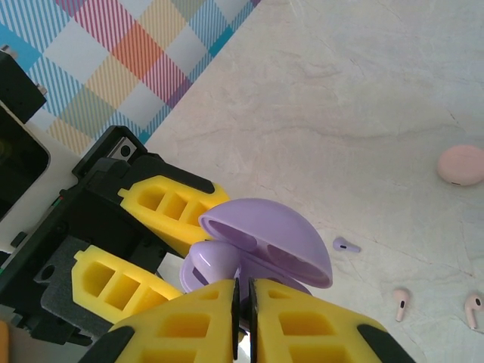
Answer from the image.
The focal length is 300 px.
The pinkish-beige earbud at [401, 294] vs. the case lid: which is closer to the gripper fingertips?
=> case lid
From the camera's view, compared with the case lid, is the purple earbud at [340, 243] right or left?
=> right
Tell me whether the case lid has to head closer to the camera or farther from the camera to reach the purple earbud at [340, 243].
=> farther
